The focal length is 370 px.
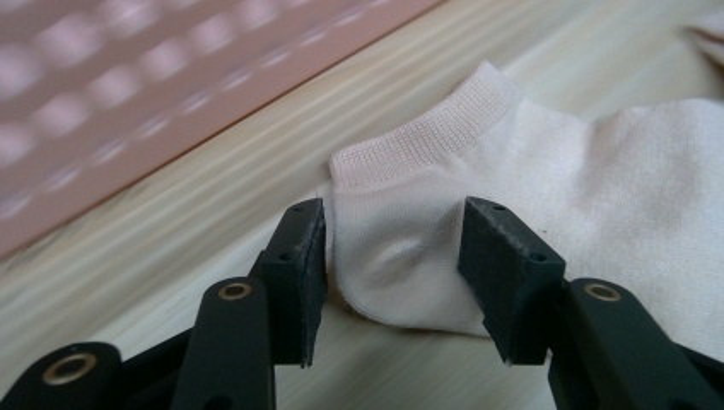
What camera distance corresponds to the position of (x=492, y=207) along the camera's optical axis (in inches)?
3.51

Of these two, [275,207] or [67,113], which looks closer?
[67,113]

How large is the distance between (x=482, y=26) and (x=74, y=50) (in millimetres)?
139

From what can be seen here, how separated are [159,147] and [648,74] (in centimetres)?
17.7

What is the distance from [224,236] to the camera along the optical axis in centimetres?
12.2

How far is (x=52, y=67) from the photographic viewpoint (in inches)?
3.44

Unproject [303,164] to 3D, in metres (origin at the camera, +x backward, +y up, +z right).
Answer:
(-0.131, 0.014, -0.021)

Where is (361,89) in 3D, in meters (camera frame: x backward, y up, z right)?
(-0.143, 0.044, 0.000)

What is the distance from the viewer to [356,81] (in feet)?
0.474

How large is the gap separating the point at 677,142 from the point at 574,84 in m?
0.041

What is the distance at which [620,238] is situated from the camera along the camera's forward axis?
100 mm

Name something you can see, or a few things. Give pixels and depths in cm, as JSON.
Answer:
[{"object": "desk", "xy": [154, 248], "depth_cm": 12.2}]

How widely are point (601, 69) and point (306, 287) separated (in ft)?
0.451

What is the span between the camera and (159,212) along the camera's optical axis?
0.128 metres

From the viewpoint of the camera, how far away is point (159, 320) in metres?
0.113

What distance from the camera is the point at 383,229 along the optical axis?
103 millimetres

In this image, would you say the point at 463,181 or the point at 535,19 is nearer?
the point at 463,181
